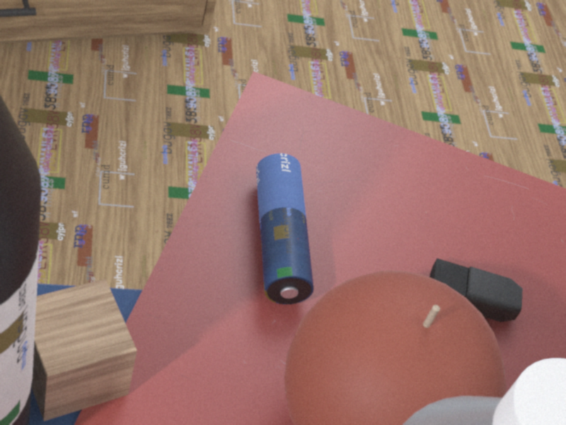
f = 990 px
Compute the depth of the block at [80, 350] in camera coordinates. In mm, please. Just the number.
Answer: 352
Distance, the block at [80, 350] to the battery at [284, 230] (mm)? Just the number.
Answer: 111
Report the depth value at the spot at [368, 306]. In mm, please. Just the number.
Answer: 345
